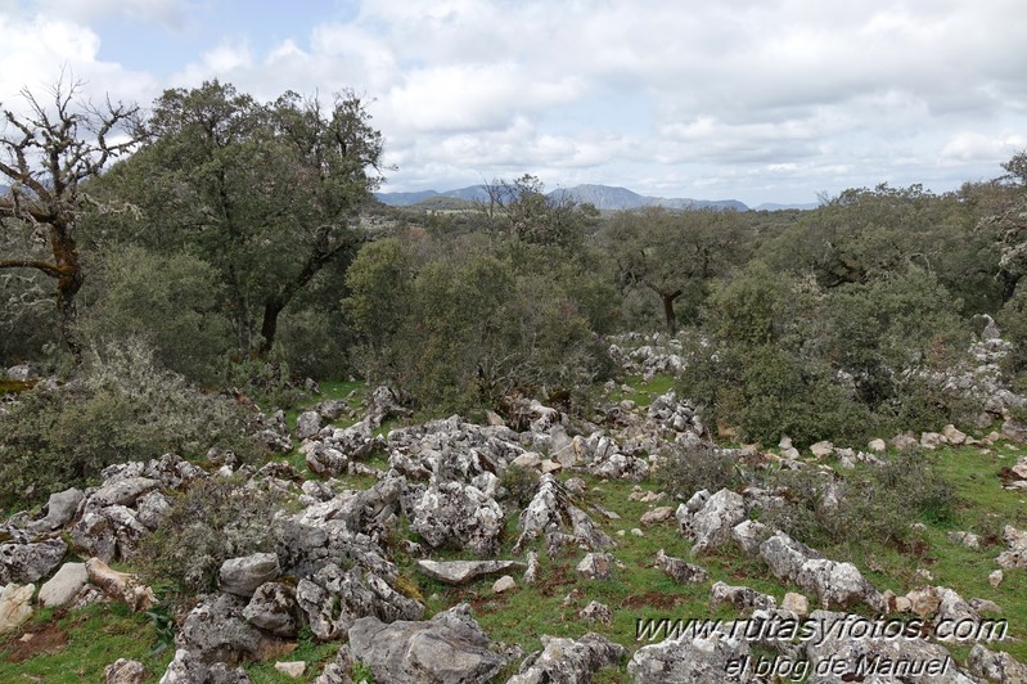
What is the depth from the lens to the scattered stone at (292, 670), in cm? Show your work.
Edge pixels: (274, 667), (306, 666)
Physical span parallel to the image plane ≈ 34.9 cm
Apparent span = √((306 − 274)² + (667 − 666)²) = 32 px
Focal length ≈ 640 px
Depth = focal length × physical span / apparent span = 640 × 34.9 / 32 = 698.0 cm
